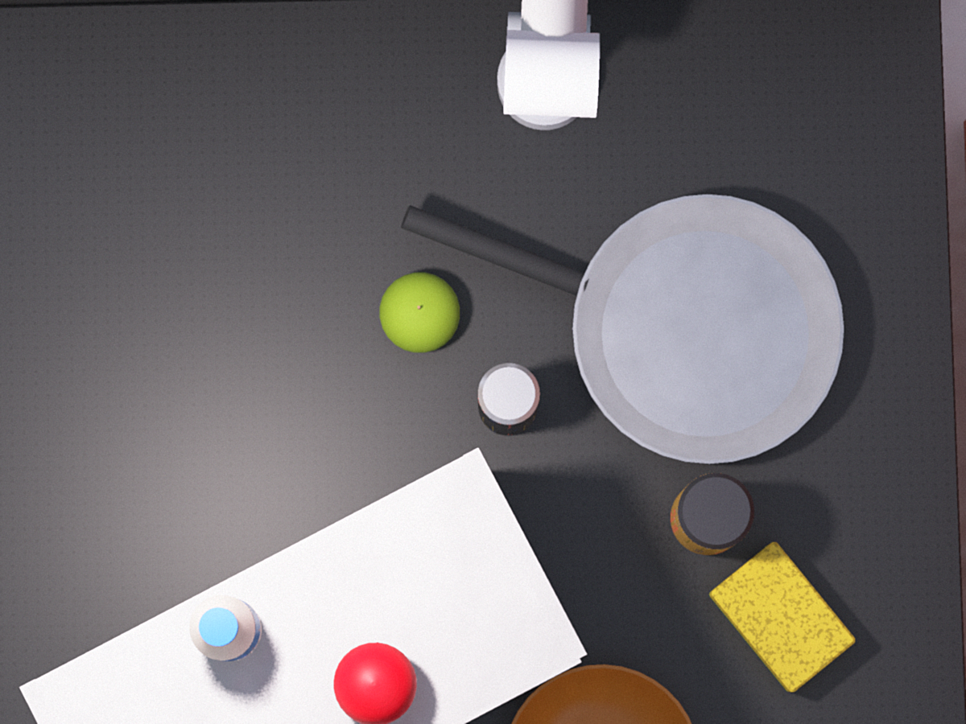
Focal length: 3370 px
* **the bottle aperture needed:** 0.2 feet.
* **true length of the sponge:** 0.4 feet.
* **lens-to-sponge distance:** 9.7 feet.
